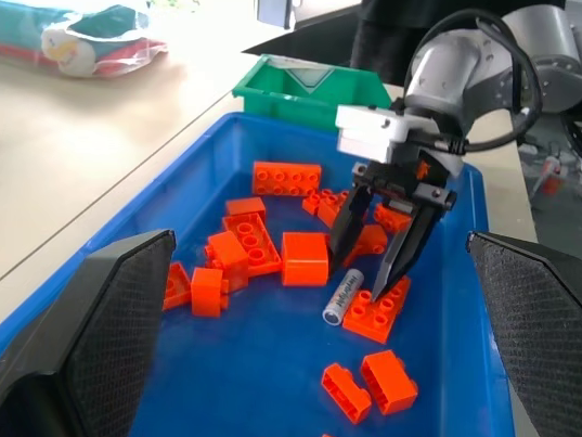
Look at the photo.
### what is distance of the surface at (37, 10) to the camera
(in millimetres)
524 millimetres

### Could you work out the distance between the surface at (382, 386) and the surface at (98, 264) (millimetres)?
193 millimetres

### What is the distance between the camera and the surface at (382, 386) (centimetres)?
22.9 centimetres

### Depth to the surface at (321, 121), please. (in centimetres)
39.6 centimetres

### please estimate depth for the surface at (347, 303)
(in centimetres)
28.0 centimetres

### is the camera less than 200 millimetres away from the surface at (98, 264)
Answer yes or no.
Yes

